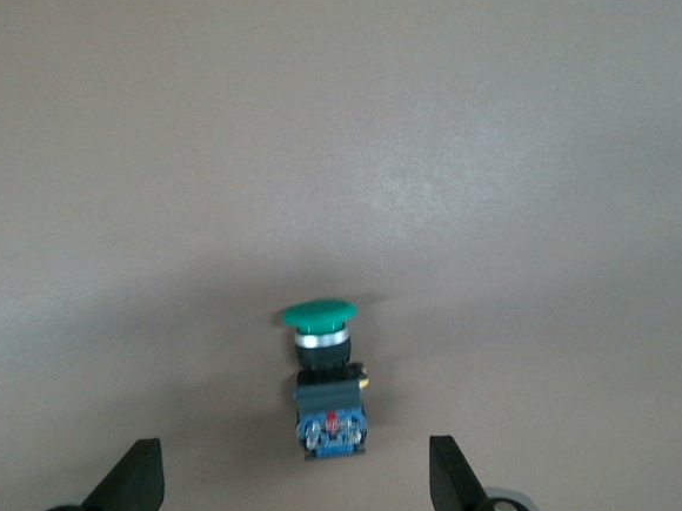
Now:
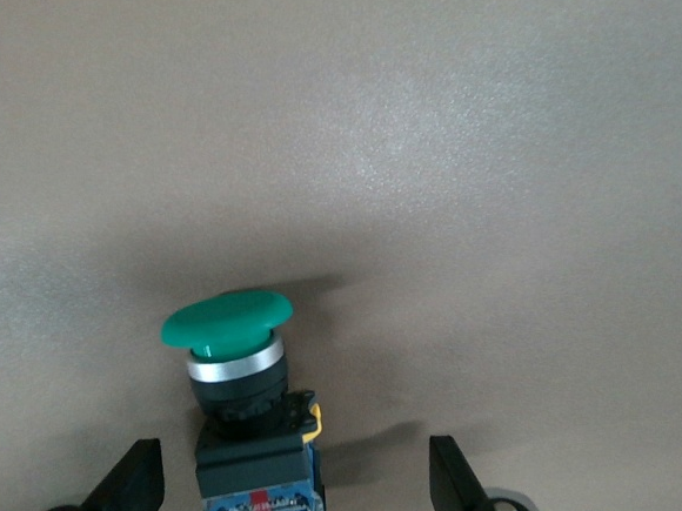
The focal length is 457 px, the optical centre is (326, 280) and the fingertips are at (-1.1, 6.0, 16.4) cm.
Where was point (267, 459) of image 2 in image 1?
[336, 395]
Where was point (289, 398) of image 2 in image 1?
[348, 366]
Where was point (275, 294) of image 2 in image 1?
[342, 301]
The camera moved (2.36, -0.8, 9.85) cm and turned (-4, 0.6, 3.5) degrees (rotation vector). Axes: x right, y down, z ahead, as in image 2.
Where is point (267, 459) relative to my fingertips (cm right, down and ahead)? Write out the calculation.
In image 1: (336, 395)
Lens distortion: small
Without the rotation = (336, 395) rotated by (4, -0.6, -3.5) degrees = (337, 361)
Parallax in y = 361 - 459 = -98 px
Pixels from centre = 361 - 280 = 81 px
Depth = (focal length * move down - pixels from centre * move ahead) / parallax = (457 * (-0.8) - 81 * 9.85) / (-98) = (-365.6 - 797.85) / (-98) = -1163.45 / (-98) = 11.9 cm
Right of the camera = (x - centre x) * depth / focal length = (267 - 326) * 11.9 / 457 = -1.5 cm
Down from the camera = (y - centre y) * depth / focal length = (459 - 280) * 11.9 / 457 = 4.7 cm
From the fingertips = (right, down, depth) - fingertips = (-1.5, 4.7, 11.9) - (-1.1, 6.0, 16.4) = (-0.4, -1.3, -4.5) cm
Between the fingers? no
